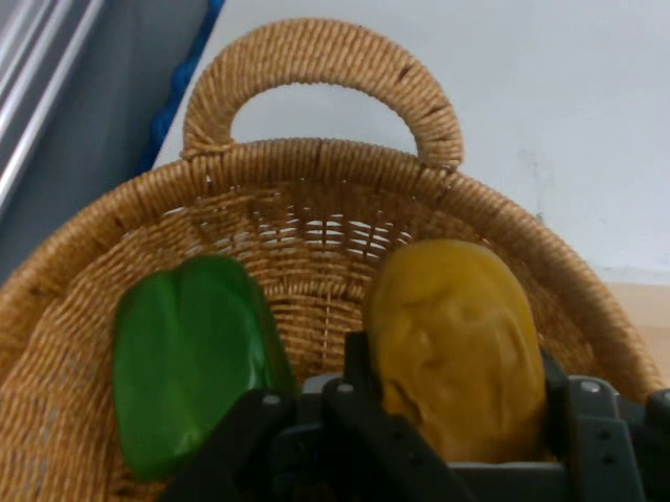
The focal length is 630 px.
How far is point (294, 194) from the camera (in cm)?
27.6
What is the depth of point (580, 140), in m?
0.341
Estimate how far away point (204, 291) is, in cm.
25.0
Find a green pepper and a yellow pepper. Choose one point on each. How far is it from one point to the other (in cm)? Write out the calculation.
Green pepper: at (199, 342), depth ≈ 24.0 cm
Yellow pepper: at (450, 326), depth ≈ 14.3 cm
Offset in the image plane ≈ 8.0 cm
Depth offset = 24.0 - 14.3 = 9.7 cm
Total distance = sqrt(offset in the image plane^2 + depth offset^2) = sqrt(8.0^2 + 9.7^2) = 12.6 cm
